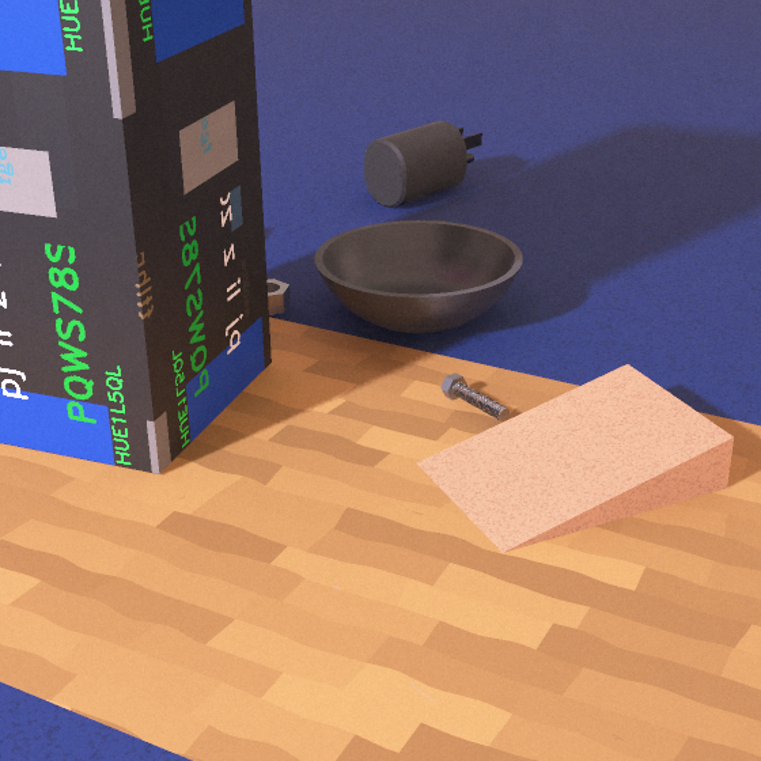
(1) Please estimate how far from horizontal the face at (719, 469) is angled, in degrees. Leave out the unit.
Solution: 90
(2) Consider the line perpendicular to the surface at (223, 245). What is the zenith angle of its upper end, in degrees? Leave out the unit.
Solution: 90
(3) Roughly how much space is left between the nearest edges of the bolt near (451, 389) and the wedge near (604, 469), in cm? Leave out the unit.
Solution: 0.9
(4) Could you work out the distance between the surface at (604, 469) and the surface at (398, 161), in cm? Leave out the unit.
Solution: 26.0
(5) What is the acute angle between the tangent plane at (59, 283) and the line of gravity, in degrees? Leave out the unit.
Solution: 0
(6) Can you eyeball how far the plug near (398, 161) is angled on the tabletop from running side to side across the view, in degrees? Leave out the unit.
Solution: 45
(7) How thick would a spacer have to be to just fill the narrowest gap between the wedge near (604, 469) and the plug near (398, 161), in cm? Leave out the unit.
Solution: 21.0
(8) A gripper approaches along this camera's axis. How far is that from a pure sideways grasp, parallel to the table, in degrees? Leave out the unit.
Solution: 27
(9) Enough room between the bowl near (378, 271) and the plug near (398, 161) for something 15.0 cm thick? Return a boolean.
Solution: false
